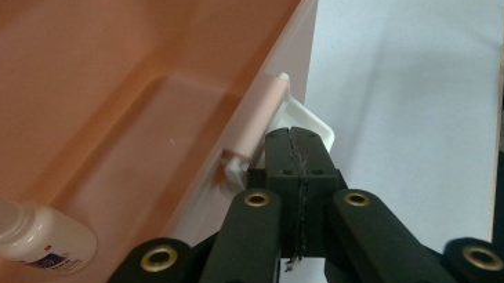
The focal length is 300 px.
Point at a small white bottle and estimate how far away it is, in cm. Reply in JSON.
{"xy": [33, 236], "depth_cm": 15.1}
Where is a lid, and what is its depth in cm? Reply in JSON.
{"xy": [0, 214], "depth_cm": 13.9}
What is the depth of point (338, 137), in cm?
24.0
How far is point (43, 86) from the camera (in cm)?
19.2
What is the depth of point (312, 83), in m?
0.269
